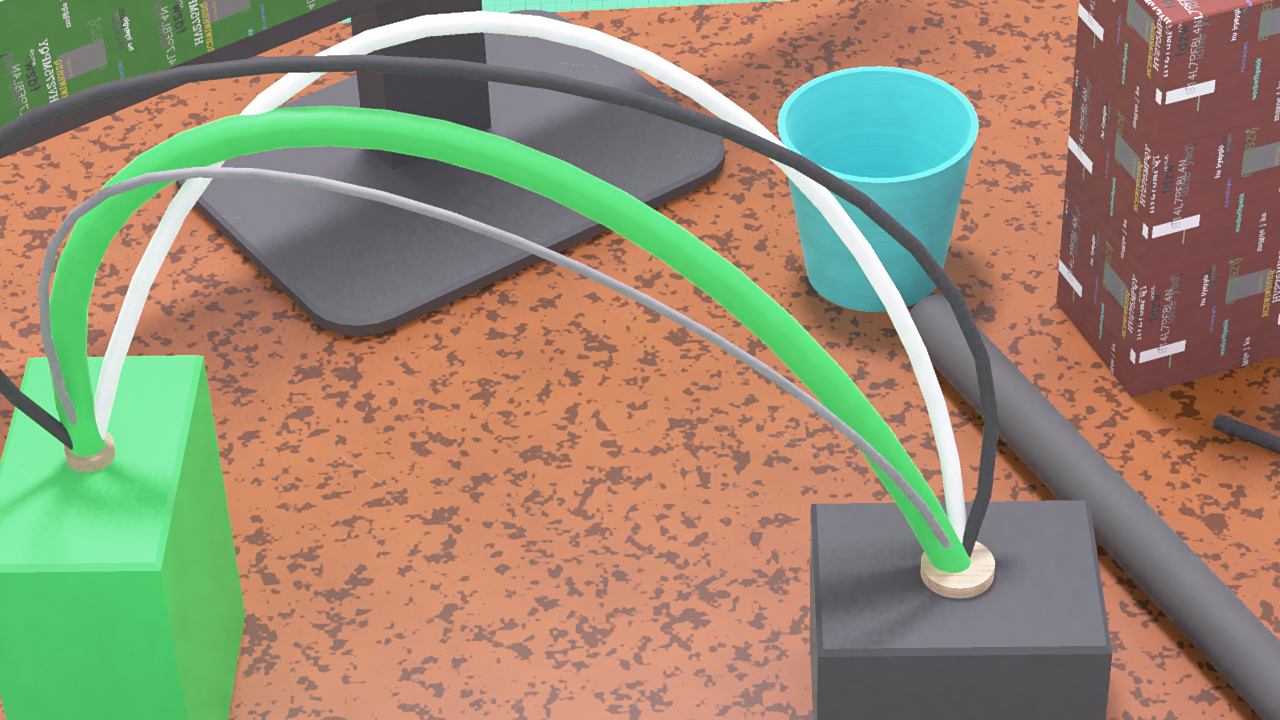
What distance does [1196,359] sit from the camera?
1.245m

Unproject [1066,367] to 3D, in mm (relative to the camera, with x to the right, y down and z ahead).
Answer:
(182, 3, 1262)

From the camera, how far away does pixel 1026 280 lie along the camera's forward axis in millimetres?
1308

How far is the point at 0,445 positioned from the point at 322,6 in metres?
0.233

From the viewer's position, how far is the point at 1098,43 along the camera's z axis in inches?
46.76

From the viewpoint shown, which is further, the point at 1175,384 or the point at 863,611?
the point at 1175,384

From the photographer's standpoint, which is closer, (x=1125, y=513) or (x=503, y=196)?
(x=1125, y=513)

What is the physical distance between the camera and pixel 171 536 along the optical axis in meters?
1.008

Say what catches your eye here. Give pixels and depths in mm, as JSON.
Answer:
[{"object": "cup", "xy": [880, 143], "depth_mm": 1315}]

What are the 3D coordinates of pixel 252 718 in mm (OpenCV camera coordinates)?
(-147, 136, 1119)

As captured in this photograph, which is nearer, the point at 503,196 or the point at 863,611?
the point at 863,611

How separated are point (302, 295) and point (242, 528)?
0.461ft

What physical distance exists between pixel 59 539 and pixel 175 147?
0.464ft

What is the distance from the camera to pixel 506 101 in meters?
1.410

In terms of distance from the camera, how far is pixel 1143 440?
48.21 inches

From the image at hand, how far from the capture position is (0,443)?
124.5cm

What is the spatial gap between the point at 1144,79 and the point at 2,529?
47.2 centimetres

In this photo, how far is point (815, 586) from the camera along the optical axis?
106.0 cm
